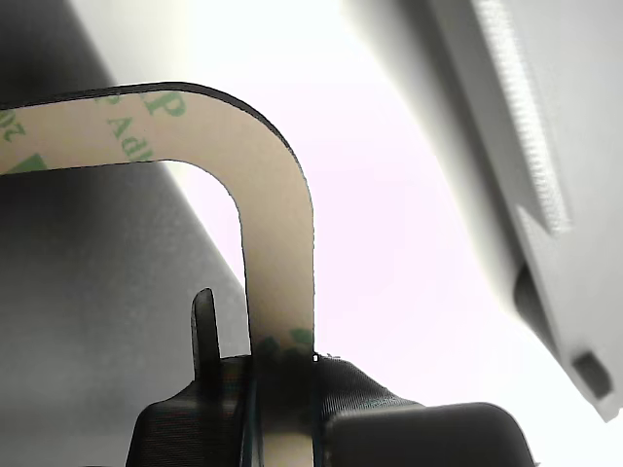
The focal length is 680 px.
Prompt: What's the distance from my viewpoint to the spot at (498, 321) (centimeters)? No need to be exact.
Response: 25

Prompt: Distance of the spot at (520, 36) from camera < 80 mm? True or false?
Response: False

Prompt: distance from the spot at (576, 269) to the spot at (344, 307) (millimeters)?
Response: 85

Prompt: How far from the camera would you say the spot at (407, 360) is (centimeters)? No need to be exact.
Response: 25

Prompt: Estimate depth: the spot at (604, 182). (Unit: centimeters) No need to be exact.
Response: 17

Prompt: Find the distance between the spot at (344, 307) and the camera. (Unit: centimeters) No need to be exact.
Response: 23

